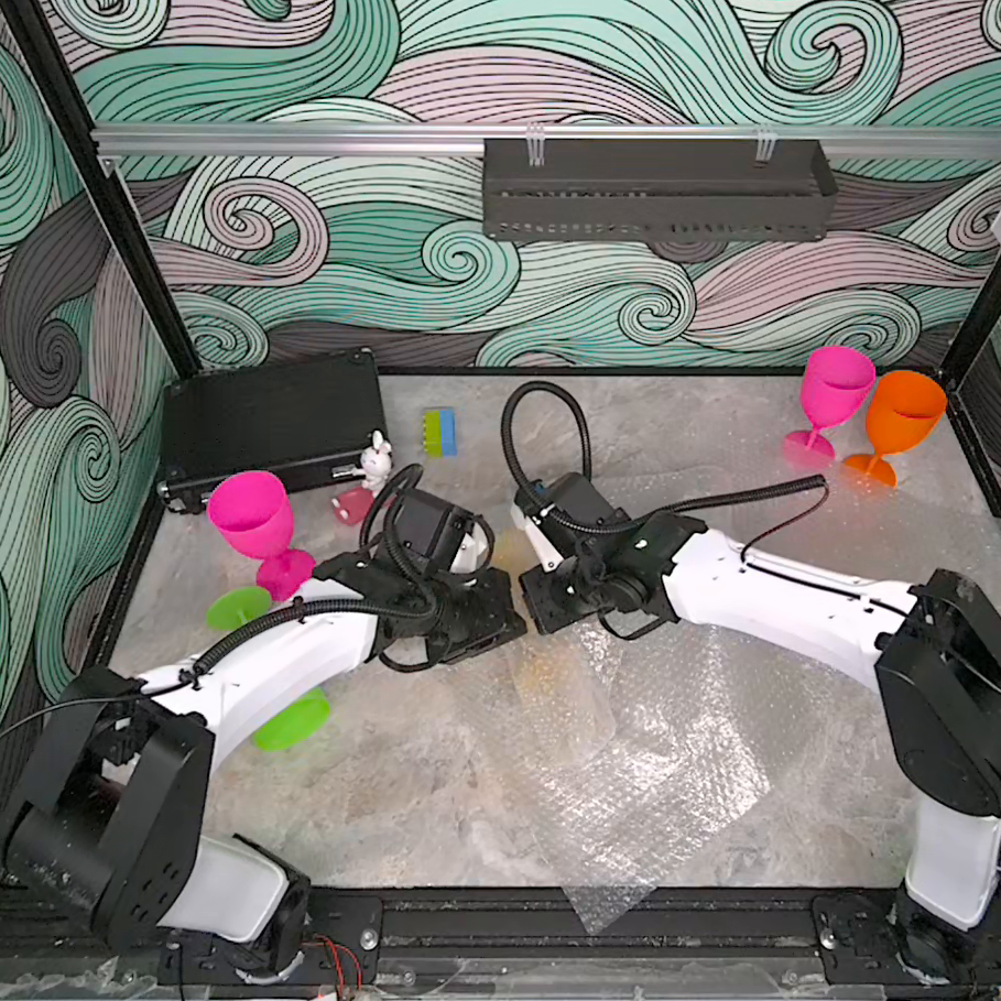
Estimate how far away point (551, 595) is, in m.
0.792
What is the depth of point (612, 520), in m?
0.702
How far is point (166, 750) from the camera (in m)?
0.430
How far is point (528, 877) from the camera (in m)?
0.787
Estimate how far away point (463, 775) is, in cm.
85.2
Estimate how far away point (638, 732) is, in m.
0.868
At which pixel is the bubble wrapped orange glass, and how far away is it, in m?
(905, 407), 0.994 m
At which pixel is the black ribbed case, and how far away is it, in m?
(311, 415), 1.197 m
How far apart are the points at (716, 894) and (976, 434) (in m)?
0.806
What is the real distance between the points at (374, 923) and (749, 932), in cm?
35.5
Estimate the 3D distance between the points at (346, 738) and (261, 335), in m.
0.640
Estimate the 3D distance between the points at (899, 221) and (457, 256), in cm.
60.5
